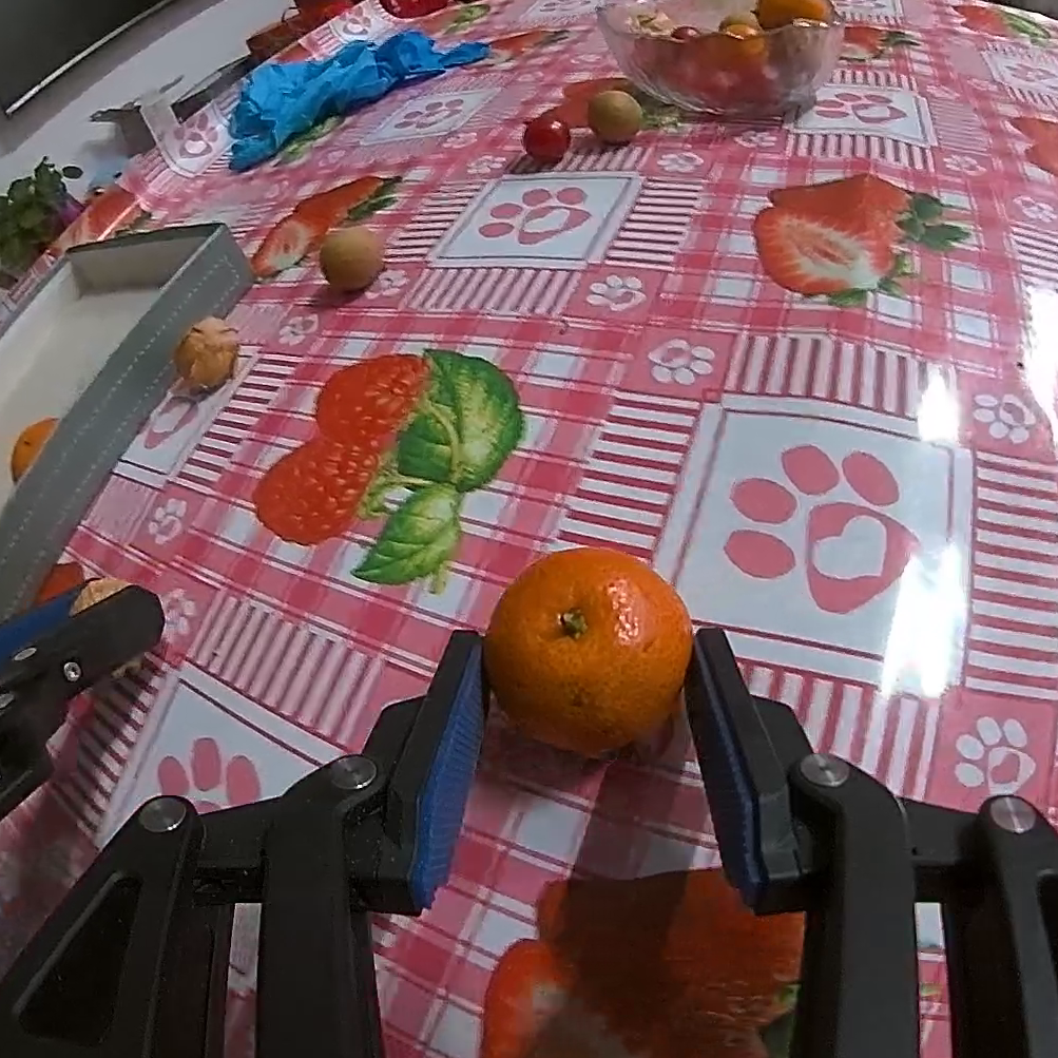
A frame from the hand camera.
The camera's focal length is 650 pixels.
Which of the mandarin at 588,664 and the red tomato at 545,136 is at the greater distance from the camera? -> The red tomato
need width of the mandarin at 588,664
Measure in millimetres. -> 35 millimetres
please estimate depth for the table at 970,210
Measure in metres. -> 0.206 metres
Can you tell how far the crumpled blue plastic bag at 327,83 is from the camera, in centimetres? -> 37.8 centimetres
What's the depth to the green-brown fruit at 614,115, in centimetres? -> 26.2 centimetres
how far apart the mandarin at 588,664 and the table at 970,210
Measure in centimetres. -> 23.0 centimetres
